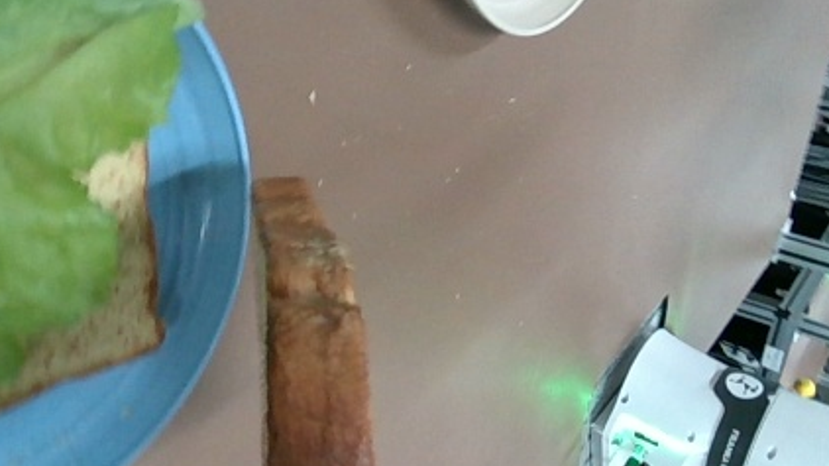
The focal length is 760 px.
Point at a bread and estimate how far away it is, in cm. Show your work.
Location: (319, 431)
Edge pixels: (265, 403), (367, 399)
Apparent size = sqrt((367 - 265)**2 + (403 - 399)**2) = 102 px
Physical size ~ 1.8 cm
Distance from the camera = focal length * physical size / apparent size = 760 * 1.8 / 102 = 13.4 cm
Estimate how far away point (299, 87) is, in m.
0.318
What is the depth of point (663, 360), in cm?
84.4
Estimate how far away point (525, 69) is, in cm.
45.9
